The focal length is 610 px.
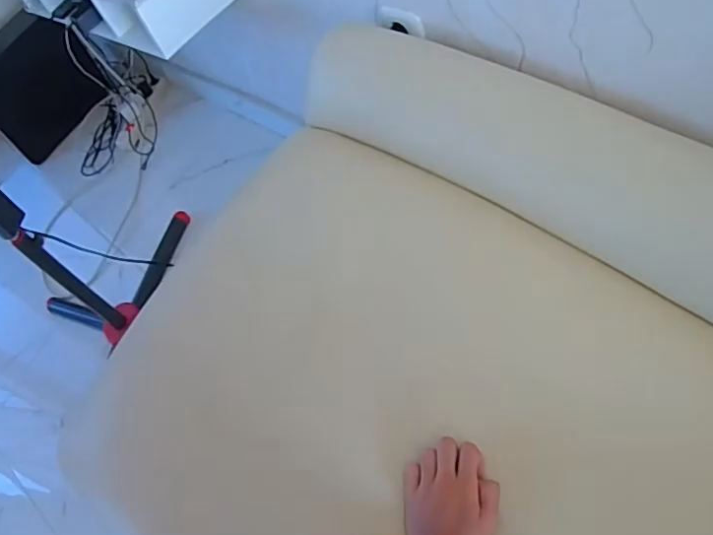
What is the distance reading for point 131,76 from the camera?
5.511 ft

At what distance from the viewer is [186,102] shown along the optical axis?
1.57 m

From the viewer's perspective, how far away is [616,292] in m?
0.66

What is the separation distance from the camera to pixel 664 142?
668 mm

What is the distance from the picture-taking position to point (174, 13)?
3.257ft

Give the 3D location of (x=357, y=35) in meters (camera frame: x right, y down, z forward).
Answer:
(-0.009, -0.359, 0.891)

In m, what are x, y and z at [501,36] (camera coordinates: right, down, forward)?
(0.180, -0.312, 0.751)

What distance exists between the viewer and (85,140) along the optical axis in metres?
1.63

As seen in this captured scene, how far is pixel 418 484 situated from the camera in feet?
1.91

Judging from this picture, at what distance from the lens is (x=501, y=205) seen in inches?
30.14

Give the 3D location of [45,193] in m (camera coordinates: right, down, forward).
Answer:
(-0.943, -0.244, 1.642)

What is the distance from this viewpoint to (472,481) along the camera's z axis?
0.56 metres
